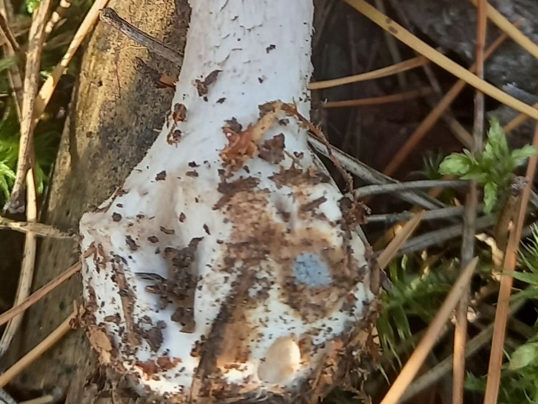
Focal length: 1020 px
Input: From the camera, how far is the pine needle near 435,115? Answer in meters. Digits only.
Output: 0.128
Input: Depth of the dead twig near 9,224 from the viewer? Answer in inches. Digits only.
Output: 5.0
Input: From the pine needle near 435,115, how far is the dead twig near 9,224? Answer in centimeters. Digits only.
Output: 5.5
